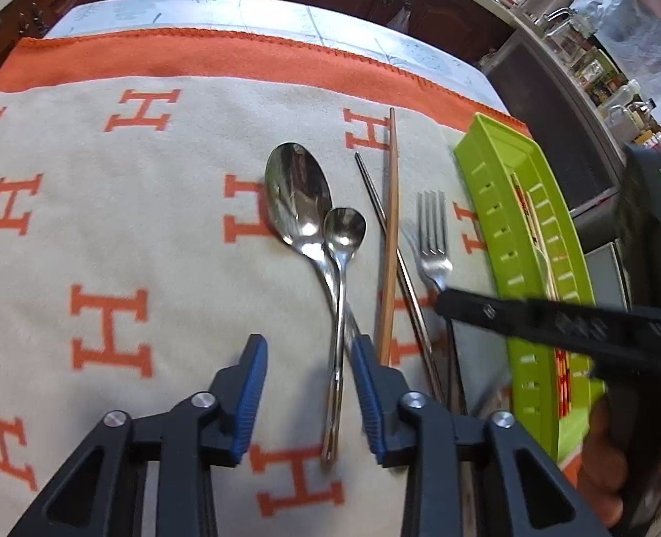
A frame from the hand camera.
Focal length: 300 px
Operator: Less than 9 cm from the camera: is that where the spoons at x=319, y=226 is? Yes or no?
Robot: no
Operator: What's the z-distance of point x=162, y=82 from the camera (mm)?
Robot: About 165 mm.
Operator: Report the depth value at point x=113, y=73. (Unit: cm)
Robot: It's about 15.2 cm away.
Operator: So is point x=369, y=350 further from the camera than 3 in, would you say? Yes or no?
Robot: yes
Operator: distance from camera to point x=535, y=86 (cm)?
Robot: About 56.6 cm from the camera.
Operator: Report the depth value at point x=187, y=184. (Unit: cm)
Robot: Roughly 15.0 cm from the viewpoint.
